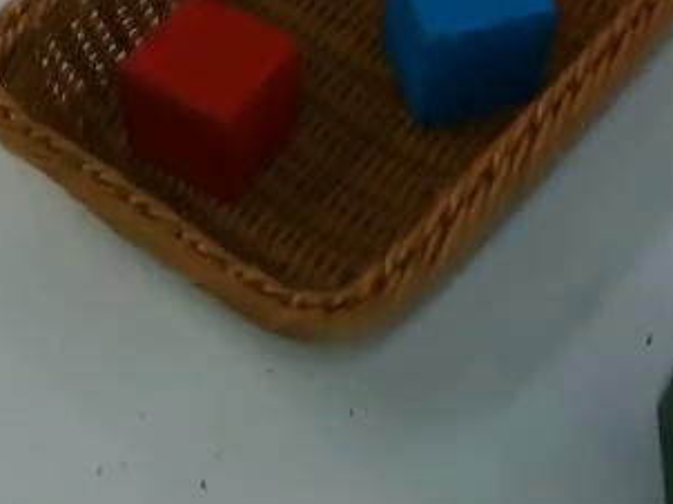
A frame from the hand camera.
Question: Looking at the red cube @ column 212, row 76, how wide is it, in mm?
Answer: 72 mm

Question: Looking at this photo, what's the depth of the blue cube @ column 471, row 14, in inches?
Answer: 19.8 in

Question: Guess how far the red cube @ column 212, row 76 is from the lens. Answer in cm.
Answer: 49.9 cm

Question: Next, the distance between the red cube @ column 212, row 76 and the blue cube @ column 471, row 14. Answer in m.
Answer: 0.098 m

